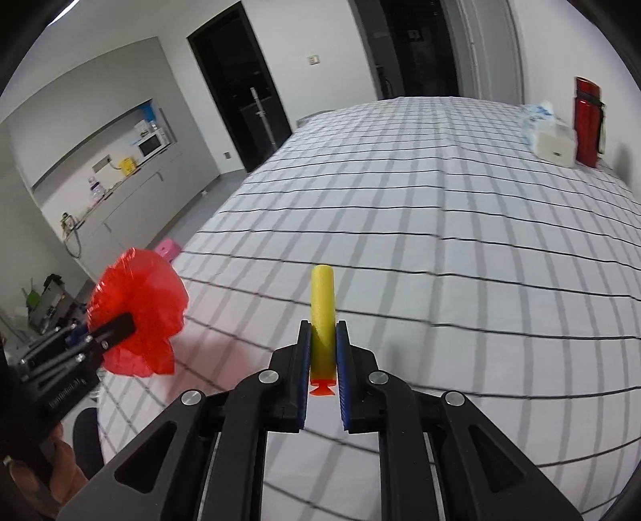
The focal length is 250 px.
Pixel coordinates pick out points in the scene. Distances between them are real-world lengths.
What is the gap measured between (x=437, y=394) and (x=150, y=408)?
25.5 centimetres

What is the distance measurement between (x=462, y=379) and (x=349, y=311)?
102mm

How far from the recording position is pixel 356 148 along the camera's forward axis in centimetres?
43.4

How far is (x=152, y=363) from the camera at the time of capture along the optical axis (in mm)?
144

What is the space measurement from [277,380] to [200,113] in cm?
329.1

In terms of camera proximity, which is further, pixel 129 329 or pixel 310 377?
pixel 129 329

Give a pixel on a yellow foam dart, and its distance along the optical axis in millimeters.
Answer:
[323, 317], 120 millimeters

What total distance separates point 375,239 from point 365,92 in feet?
6.907

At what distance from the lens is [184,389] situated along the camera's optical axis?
182mm

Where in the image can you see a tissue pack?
(549,129)

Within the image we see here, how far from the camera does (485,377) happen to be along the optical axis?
12.6cm

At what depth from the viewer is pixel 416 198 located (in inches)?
10.64

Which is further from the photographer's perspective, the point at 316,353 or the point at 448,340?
the point at 448,340

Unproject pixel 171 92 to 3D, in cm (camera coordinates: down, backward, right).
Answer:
(-216.4, -192.4, -179.8)

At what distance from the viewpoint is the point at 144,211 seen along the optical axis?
2.064 meters

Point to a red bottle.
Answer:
[587,121]

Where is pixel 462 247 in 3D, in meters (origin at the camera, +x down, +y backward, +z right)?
(-0.024, -0.203, 0.132)

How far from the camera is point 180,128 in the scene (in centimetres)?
221.3

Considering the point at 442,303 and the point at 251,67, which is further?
the point at 251,67

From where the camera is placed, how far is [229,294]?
248 mm
